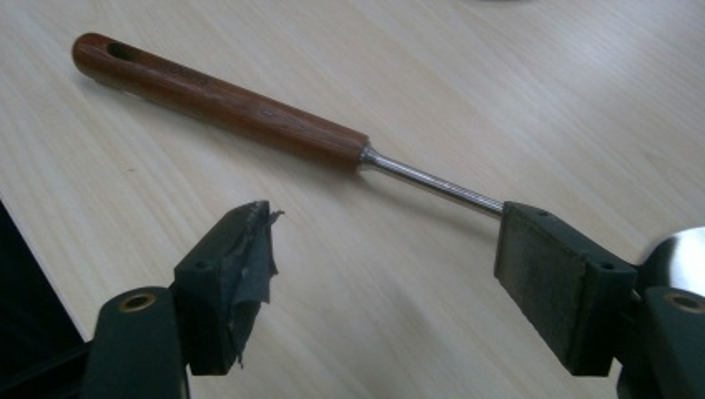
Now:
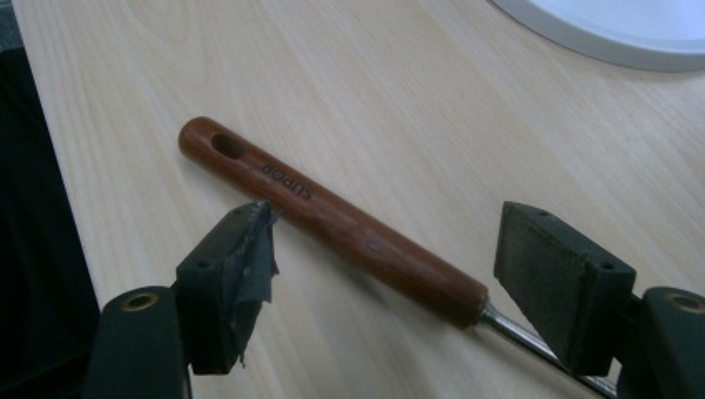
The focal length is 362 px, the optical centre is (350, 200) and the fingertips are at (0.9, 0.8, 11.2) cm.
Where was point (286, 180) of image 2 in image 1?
[182, 72]
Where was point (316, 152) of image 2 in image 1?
[203, 55]
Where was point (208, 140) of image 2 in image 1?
[103, 48]
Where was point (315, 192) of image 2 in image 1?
[208, 79]
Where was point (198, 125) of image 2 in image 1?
[90, 40]
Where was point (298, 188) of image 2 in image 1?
[195, 77]
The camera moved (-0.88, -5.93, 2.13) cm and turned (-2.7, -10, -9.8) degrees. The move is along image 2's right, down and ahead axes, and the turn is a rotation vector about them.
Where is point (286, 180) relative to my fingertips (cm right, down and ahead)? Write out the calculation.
Match in image 1: (182, 72)
Lens distortion: small
With the camera's turn undone = (182, 72) rotated by (2.7, 10, 9.8) degrees = (275, 40)
Parallax in y = 40 − 180 = -140 px
Pixels from centre = 40 − 200 = -160 px
Depth = (focal length × move down − pixels from centre × move ahead) ÷ parallax = (362 × (-5.93) − (-160) × 2.13) ÷ (-140) = (-2146.66 − (-340.8)) ÷ (-140) = -1805.86 ÷ (-140) = 12.9 cm
Right of the camera = (x − centre x) × depth ÷ focal length = (286 − 350) × 12.9 ÷ 362 = -2.3 cm
Down from the camera = (y − centre y) × depth ÷ focal length = (180 − 200) × 12.9 ÷ 362 = -0.7 cm
From the fingertips = (right, down, depth) − fingertips = (-2.3, -0.7, 12.9) − (0.9, 0.8, 11.2) = (-3.2, -1.5, 1.7) cm
Is that point where the fingertips would close? no
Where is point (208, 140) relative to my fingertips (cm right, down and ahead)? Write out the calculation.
Match in image 1: (103, 48)
Lens distortion: small
With the camera's turn undone = (103, 48) rotated by (2.7, 10, 9.8) degrees = (210, 10)
Parallax in y = 10 − 140 = -130 px
Pixels from centre = 10 − 200 = -190 px
Depth = (focal length × move down − pixels from centre × move ahead) ÷ parallax = (362 × (-5.93) − (-190) × 2.13) ÷ (-130) = (-2146.66 − (-404.7)) ÷ (-130) = -1741.96 ÷ (-130) = 13.4 cm
Right of the camera = (x − centre x) × depth ÷ focal length = (208 − 350) × 13.4 ÷ 362 = -5.3 cm
Down from the camera = (y − centre y) × depth ÷ focal length = (140 − 200) × 13.4 ÷ 362 = -2.2 cm
From the fingertips = (right, down, depth) − fingertips = (-5.3, -2.2, 13.4) − (0.9, 0.8, 11.2) = (-6.2, -3.0, 2.2) cm
Is that point where the fingertips would close? no
